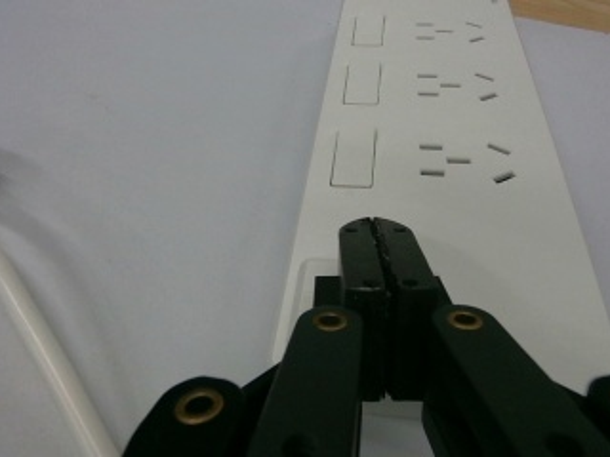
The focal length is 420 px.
Say the depth of the spot at column 441, row 337.
Answer: 2.5 inches
How far does the spot at column 90, row 258 lie from the point of view of this shot?
Answer: 6.2 inches
Camera distance of the spot at column 319, row 219?
Answer: 5.0 inches
Which sits further from the lens, the spot at column 71, row 117 or the spot at column 39, row 328?
Answer: the spot at column 71, row 117
closer one? the spot at column 96, row 75 / the spot at column 124, row 433
Answer: the spot at column 124, row 433
